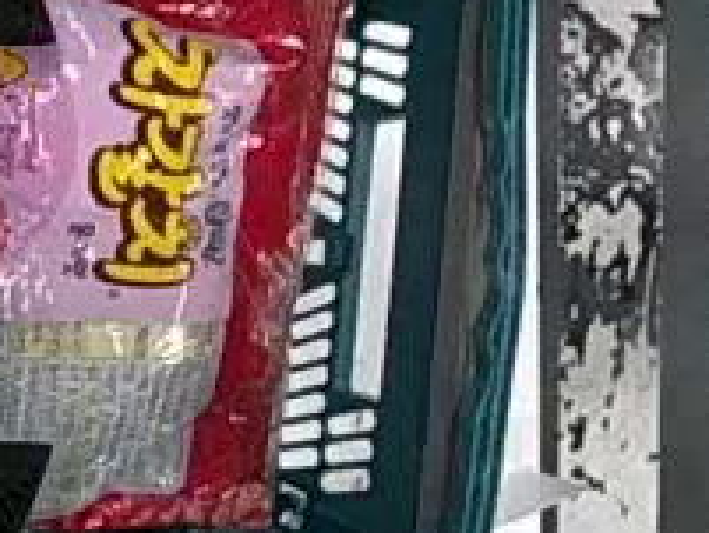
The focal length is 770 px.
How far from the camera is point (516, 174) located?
0.27m

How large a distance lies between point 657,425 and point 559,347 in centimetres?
47.7

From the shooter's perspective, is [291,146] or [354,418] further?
[354,418]

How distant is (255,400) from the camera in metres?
0.27

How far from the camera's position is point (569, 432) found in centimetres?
173.7

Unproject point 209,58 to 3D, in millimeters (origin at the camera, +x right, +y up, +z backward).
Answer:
(-47, 67, -242)

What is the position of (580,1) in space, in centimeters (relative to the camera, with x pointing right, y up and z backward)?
(49.5, 58.3, -167.8)

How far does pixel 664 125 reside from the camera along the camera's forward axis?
1.90 meters

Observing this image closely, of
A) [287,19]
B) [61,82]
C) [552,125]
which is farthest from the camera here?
[552,125]

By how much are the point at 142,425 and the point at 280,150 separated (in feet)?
0.33

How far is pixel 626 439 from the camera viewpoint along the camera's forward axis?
6.137 feet

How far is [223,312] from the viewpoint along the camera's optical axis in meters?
0.26

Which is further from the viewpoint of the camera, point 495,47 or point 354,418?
point 354,418

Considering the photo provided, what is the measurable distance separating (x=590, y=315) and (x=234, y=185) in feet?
5.32

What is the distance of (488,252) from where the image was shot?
26.9 centimetres

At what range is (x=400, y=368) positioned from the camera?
0.29 m

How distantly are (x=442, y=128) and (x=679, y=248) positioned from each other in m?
1.87
